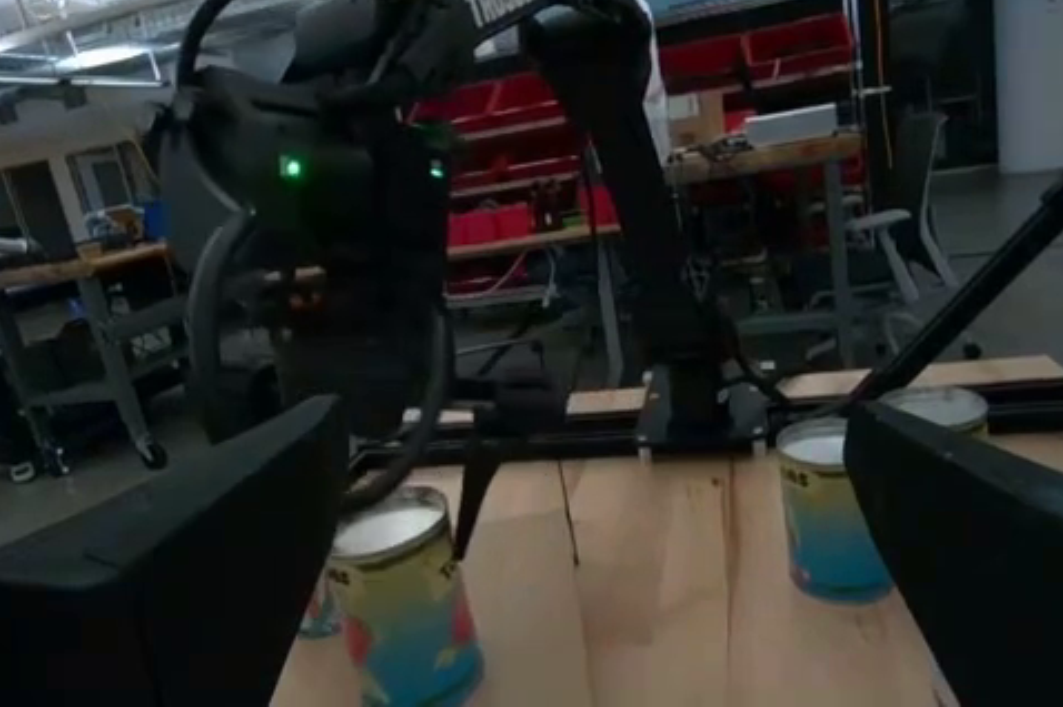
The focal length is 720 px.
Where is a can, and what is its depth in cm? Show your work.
Location: (394, 576)
Edges: (343, 616), (463, 589)
Size in the image = √((463 - 343)² + (616 - 589)²) = 123 px
True size ≈ 5.9 cm
Distance from the camera = focal length · true size / size in the image = 720 · 5.9 / 123 = 34.5 cm
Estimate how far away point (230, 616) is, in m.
0.073
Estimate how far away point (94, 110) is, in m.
4.930
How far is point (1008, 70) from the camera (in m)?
4.474
